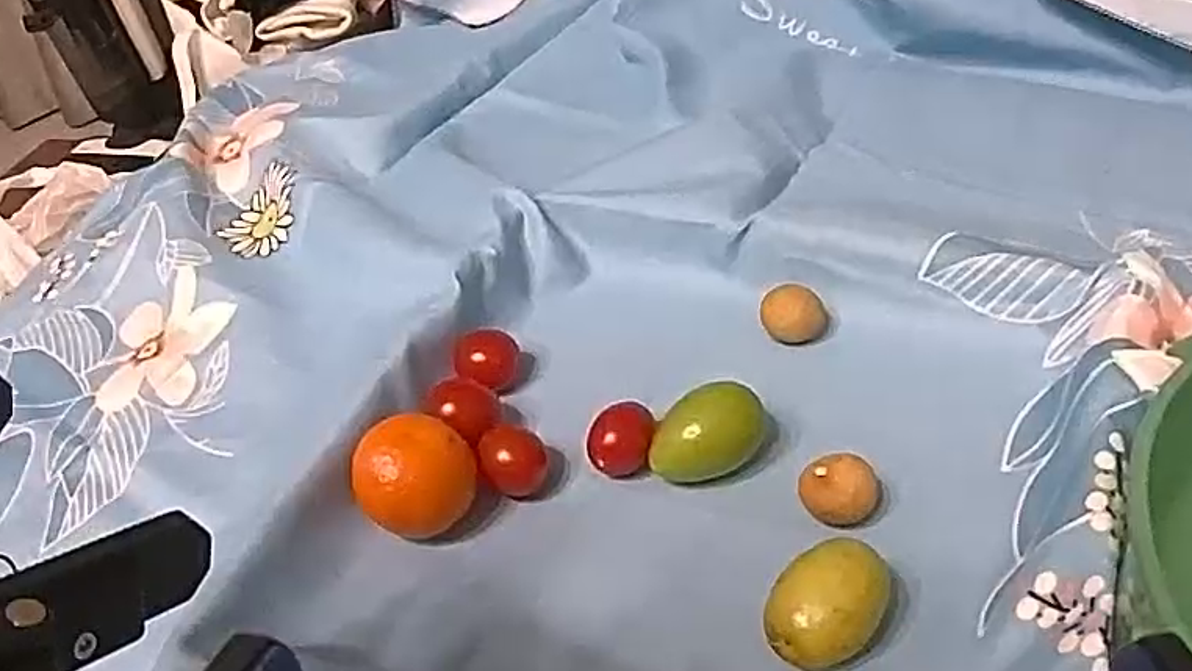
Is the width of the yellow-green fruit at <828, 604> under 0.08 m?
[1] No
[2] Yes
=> [2]
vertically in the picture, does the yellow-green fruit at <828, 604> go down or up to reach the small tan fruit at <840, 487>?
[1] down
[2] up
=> [2]
